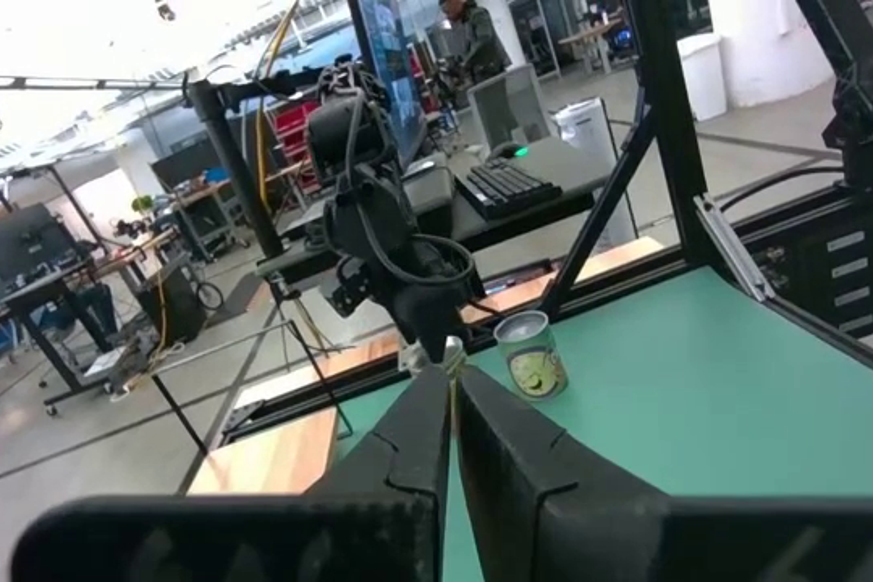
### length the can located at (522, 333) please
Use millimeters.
99 mm.

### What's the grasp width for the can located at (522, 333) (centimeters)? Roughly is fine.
5 cm.

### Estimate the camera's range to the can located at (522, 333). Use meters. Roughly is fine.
0.60 m.

